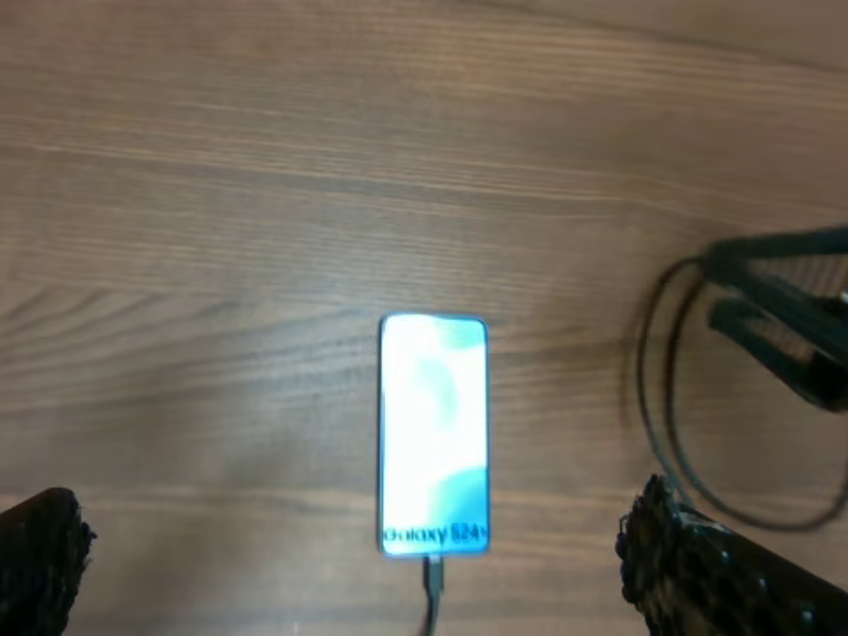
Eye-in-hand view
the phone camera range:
0.39m
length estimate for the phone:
0.16m
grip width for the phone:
0.07m
